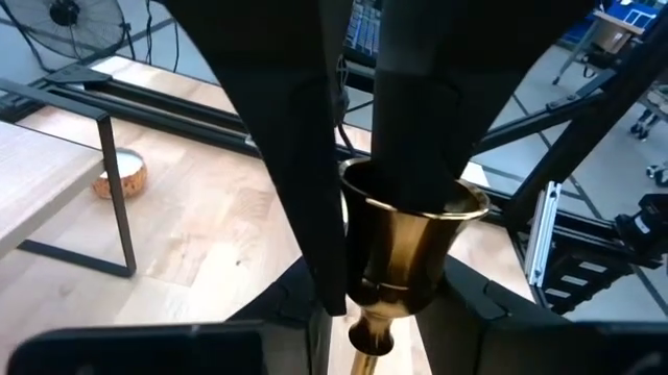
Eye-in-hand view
Q: Depth-wise, how much farther is point <18, 309> than point <196, 343>? I need it in inches.
A: 9.7
Q: What is the depth value of point <103, 227>? I need it in inches.
A: 14.2
Q: Guess how far point <612, 149> is from the lens. I need it in inches.
A: 123.4
Q: How far off is point <335, 308> from whoever took this picture? I need it in inches.
A: 2.9
Q: what's the real distance point <335, 308> to point <103, 227>
I need it in inches.
A: 15.1
Q: Point <505, 245> or point <18, 183>, farther from camera?
A: point <505, 245>
Q: What is the distance between point <18, 309> and point <505, 245>, measured point to point? I need it in inches.
A: 23.2
